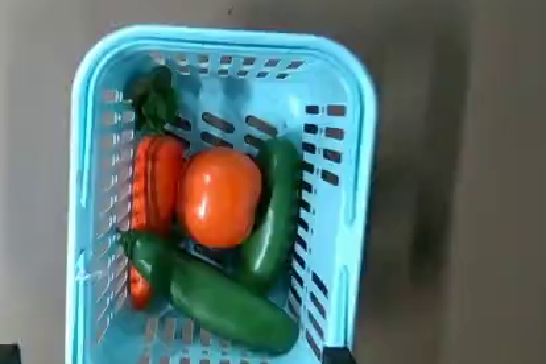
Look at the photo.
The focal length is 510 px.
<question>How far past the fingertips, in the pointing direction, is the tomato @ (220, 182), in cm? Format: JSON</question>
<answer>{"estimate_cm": 26.9}</answer>
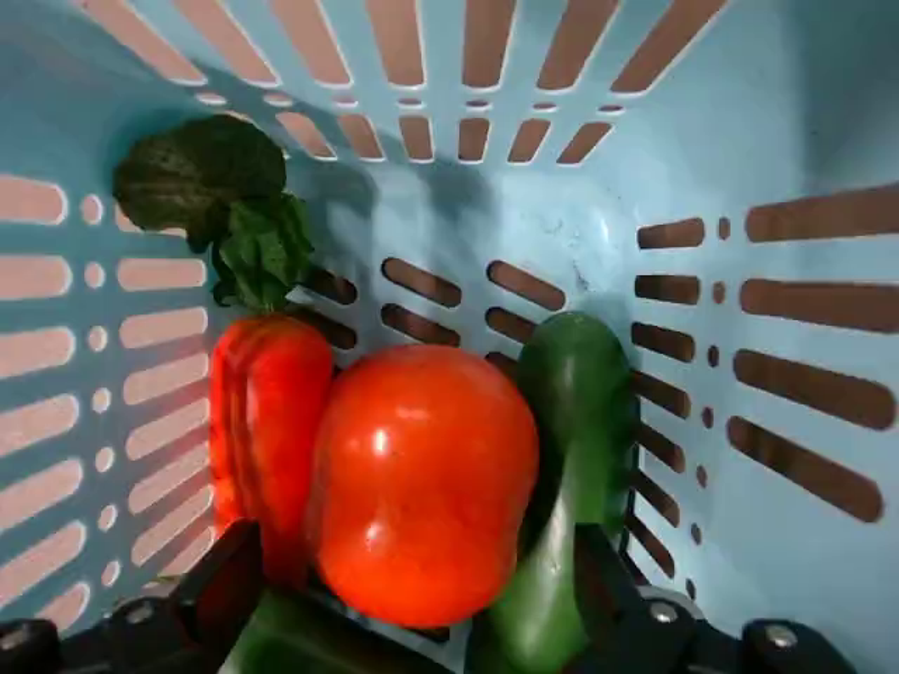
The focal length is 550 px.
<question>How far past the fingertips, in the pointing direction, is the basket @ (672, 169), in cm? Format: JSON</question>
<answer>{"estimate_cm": 2.1}</answer>
